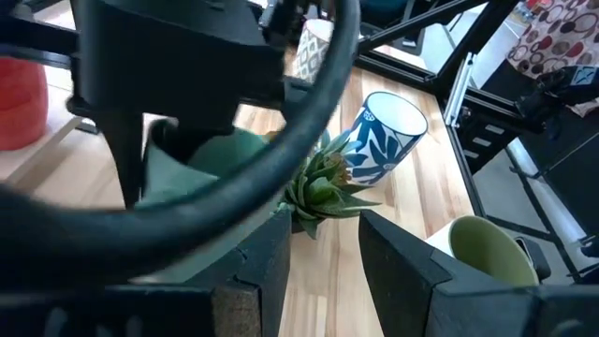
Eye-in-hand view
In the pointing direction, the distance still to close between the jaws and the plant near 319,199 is 14.6 centimeters.
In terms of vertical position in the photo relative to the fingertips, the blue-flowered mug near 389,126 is further up.
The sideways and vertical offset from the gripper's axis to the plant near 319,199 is 0.5 centimeters right and 5.9 centimeters down.
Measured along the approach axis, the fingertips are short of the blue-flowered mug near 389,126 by 25.9 centimeters.
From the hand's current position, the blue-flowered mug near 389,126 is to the right.
